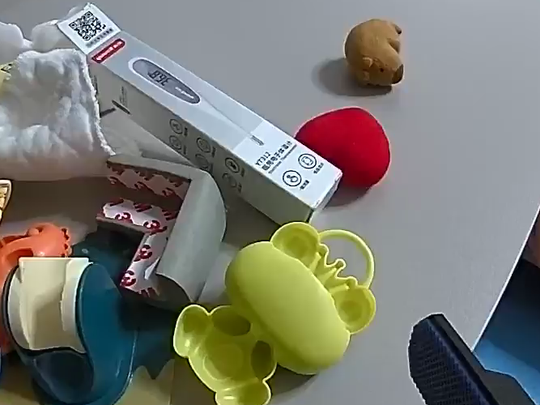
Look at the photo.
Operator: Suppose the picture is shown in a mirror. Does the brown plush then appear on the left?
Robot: Yes
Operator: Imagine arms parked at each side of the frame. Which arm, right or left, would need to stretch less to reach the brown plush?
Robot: Right
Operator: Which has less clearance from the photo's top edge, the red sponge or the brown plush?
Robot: The brown plush
